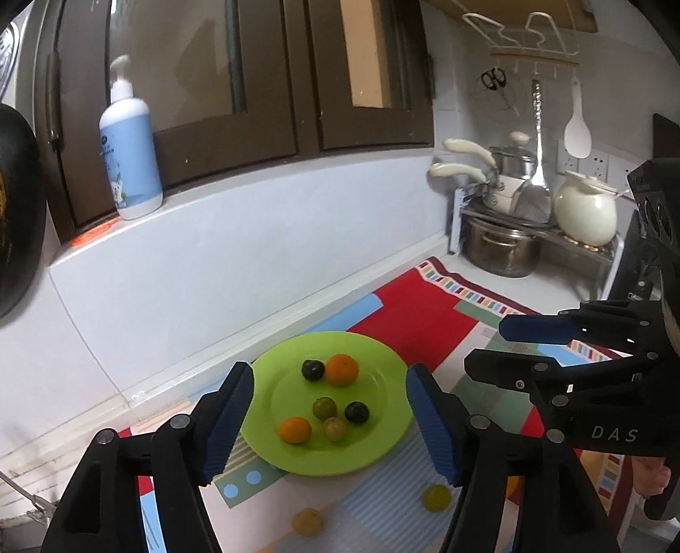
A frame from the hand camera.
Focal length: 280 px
### Less than 30 cm from the camera: is that where the tan fruit at (x=307, y=522) is?
(a) No (b) Yes
(b) Yes

### Checking: how far is the soap pump bottle at (x=131, y=141) from my camera right now?
(a) 20 cm (b) 12 cm (c) 33 cm (d) 7 cm
(a) 20 cm

### Which would the camera see as farther away: the green fruit at (x=435, y=497) or the rack at (x=564, y=241)?
(a) the green fruit (b) the rack
(b) the rack

### Which would the camera see as farther away: the spot at pixel (x=392, y=66) or the lime green plate at (x=379, y=359)?
(a) the lime green plate at (x=379, y=359) (b) the spot at pixel (x=392, y=66)
(b) the spot at pixel (x=392, y=66)

### The spot at pixel (x=250, y=350) — depth?
(a) 169 cm (b) 101 cm (c) 61 cm (d) 36 cm
(d) 36 cm

### Estimate, in the real 3D scene, the distance from the spot at pixel (x=389, y=281) to the spot at pixel (x=392, y=66).
(a) 47 cm (b) 30 cm
(a) 47 cm

